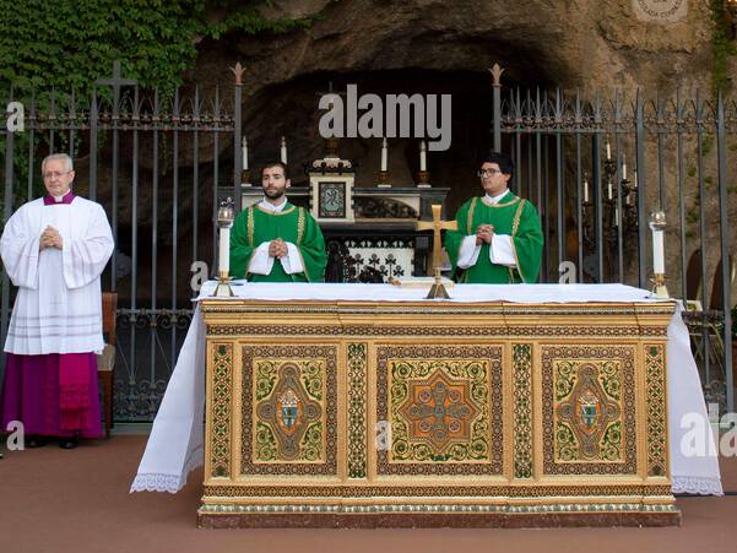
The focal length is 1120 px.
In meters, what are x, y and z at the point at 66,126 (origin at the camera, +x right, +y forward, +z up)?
(-2.60, 9.56, 1.29)

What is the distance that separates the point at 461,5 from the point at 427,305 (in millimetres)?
9047

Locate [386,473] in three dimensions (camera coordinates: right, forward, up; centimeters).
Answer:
(10, 598, -103)

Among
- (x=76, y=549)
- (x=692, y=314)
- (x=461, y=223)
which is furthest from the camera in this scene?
(x=692, y=314)

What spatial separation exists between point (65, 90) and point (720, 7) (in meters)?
8.53

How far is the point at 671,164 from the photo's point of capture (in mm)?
14594

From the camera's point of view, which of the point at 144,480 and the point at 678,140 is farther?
the point at 678,140

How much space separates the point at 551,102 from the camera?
50.5ft

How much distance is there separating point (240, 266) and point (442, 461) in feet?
10.0

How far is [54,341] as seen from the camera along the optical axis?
26.8ft

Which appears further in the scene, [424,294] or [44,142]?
[44,142]

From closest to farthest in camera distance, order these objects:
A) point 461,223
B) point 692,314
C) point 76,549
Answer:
1. point 76,549
2. point 461,223
3. point 692,314

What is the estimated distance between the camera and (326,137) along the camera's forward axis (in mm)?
15701

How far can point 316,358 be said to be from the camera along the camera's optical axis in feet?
19.5

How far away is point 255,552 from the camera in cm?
551

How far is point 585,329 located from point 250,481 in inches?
76.2

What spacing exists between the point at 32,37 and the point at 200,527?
24.8ft

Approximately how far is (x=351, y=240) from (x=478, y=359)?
21.3 ft

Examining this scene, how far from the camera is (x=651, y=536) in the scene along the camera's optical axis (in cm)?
579

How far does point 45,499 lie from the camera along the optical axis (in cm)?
657

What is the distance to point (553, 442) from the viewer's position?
601 cm

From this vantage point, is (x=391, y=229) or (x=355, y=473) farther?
(x=391, y=229)

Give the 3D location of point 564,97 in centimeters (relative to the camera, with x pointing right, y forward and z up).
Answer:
(260, 1455, 237)
